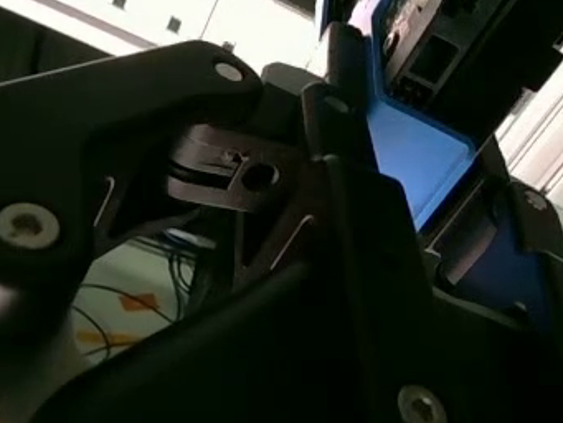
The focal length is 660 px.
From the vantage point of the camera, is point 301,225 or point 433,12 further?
point 433,12

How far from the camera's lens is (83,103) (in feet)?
0.30

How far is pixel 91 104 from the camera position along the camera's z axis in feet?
0.30

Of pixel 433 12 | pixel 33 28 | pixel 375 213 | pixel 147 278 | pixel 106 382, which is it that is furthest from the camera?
pixel 147 278

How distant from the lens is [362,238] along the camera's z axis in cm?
8.5

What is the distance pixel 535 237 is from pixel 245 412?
6.8 cm

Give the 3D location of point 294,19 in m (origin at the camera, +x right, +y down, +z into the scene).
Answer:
(0.009, -0.134, 0.447)

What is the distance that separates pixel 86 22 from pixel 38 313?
0.43 m

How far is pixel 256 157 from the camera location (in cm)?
11.0

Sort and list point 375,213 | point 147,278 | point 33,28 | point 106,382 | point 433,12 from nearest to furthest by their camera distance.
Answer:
point 106,382
point 375,213
point 433,12
point 33,28
point 147,278

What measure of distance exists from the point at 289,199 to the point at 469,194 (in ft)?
0.14

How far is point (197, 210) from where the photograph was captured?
0.11 m

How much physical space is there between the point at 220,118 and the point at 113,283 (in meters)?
1.54

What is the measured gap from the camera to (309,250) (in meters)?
0.09

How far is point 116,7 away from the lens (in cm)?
45.5

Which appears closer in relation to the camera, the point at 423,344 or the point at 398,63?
the point at 423,344

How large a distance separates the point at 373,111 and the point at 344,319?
0.06 meters

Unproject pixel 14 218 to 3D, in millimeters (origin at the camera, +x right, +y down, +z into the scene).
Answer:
(-28, 1, 73)

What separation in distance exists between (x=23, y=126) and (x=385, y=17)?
96mm

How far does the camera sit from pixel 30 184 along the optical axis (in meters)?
0.08

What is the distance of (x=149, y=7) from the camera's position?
1.484 feet

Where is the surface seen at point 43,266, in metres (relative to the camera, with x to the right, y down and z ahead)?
(-0.024, 0.005, 0.070)

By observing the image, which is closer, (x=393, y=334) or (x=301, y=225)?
(x=393, y=334)
